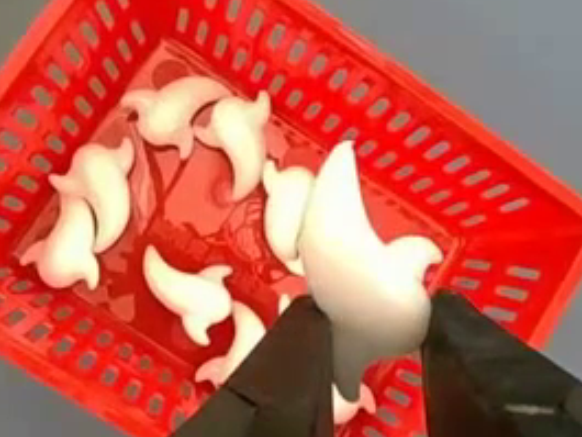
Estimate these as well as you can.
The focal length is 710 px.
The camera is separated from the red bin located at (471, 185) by 0.210m.
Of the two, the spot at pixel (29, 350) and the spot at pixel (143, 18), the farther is the spot at pixel (143, 18).
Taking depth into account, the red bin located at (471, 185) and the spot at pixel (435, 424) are 0.126m apart.
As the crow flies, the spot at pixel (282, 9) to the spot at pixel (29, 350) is 0.105m.
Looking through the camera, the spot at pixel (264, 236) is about 0.230m away.
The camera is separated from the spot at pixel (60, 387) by 0.166m.
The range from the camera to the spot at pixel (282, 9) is 0.188m.
